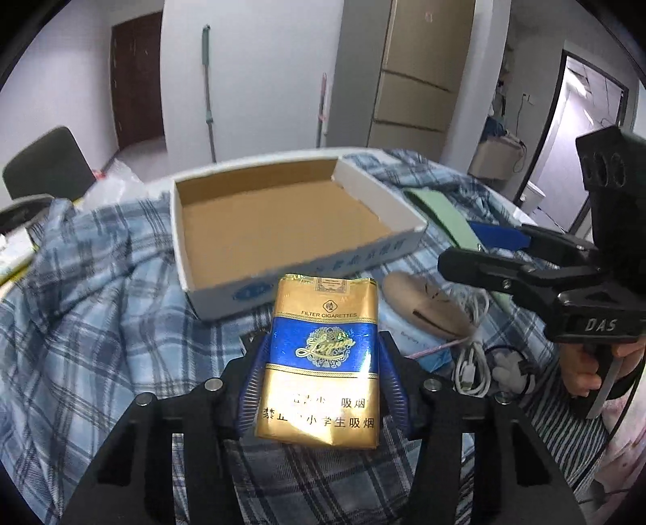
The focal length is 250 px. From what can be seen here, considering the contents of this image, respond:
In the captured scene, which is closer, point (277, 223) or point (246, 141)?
point (277, 223)

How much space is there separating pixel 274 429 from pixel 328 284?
0.252 ft

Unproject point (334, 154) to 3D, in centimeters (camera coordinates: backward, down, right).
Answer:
(-48.1, -25.0, 2.4)

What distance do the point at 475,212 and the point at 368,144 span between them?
856mm

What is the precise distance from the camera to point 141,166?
82.10 inches

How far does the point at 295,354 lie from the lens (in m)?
0.106

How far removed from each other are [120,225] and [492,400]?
12.33 inches

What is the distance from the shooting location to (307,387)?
9.7cm

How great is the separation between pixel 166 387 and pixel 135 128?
413.3 centimetres

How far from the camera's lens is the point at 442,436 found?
5.1 centimetres

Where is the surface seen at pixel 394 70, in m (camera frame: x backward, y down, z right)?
(-0.766, -0.861, 0.305)

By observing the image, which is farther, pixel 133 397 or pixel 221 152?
pixel 221 152

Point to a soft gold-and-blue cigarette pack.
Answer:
(323, 364)

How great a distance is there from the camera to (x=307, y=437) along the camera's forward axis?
8.3 centimetres

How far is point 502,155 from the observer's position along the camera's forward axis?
1506 mm

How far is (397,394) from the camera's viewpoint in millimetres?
79

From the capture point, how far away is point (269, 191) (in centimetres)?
32.1

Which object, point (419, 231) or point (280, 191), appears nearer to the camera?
point (419, 231)
